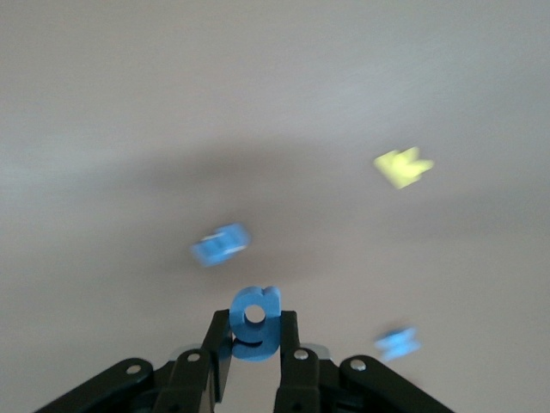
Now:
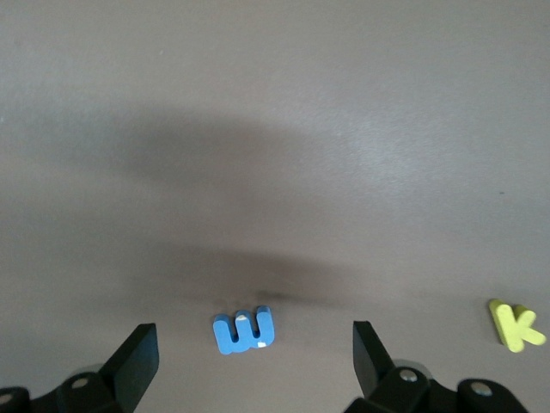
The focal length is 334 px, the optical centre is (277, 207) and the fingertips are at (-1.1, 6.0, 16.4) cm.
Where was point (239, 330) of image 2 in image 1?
[219, 244]
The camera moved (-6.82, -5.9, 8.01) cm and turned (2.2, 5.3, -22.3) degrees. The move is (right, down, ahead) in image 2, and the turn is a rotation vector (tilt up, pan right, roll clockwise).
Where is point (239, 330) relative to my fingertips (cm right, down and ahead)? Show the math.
In image 1: (219, 244)
Lens distortion: small
With the camera's turn undone = (219, 244) rotated by (-2.2, -5.3, 22.3) degrees = (174, 226)
Parallax in y = 226 − 330 = -104 px
Pixels from centre = 226 − 207 = 19 px
Depth = (focal length × move down − pixels from centre × move ahead) ÷ parallax = (334 × (-5.9) − 19 × 8.01) ÷ (-104) = (-1970.6 − 152.19) ÷ (-104) = -2122.79 ÷ (-104) = 20.4 cm
Right of the camera = (x − centre x) × depth ÷ focal length = (239 − 277) × 20.4 ÷ 334 = -2.3 cm
Down from the camera = (y − centre y) × depth ÷ focal length = (330 − 207) × 20.4 ÷ 334 = 7.5 cm
From the fingertips = (right, down, depth) − fingertips = (-2.3, 7.5, 20.4) − (-1.1, 6.0, 16.4) = (-1.2, 1.5, 4.0) cm
Between the fingers? no
